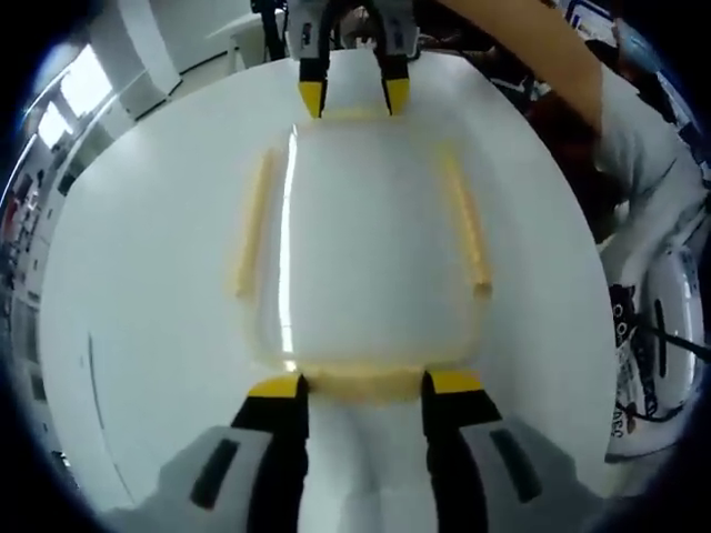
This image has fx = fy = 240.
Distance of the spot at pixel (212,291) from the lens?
13.6cm.

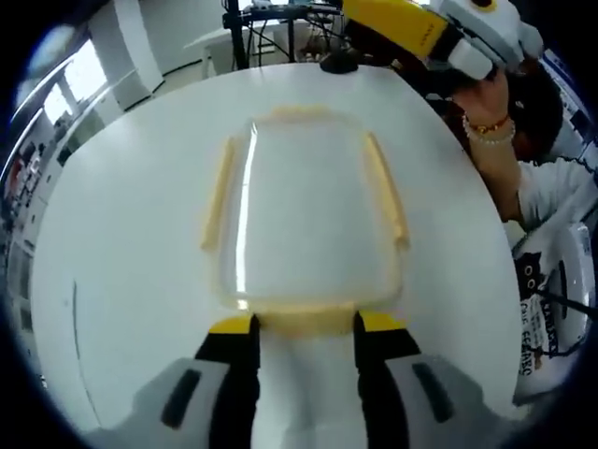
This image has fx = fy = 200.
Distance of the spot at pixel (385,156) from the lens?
18.1cm.

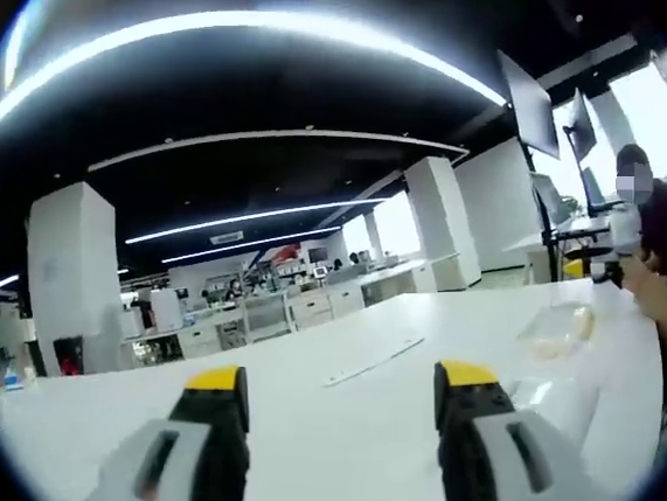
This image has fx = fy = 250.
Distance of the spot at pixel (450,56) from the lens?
168.5cm.

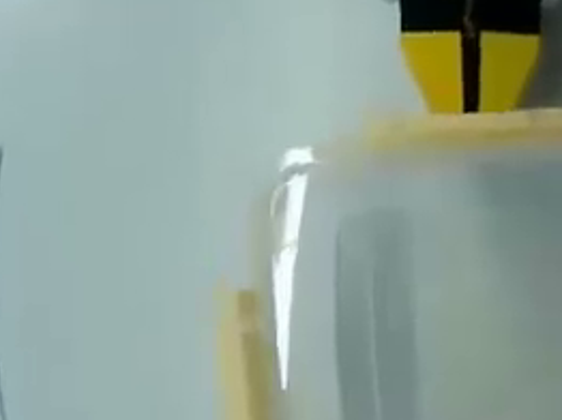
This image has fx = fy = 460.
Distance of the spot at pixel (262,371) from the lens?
21.1cm.

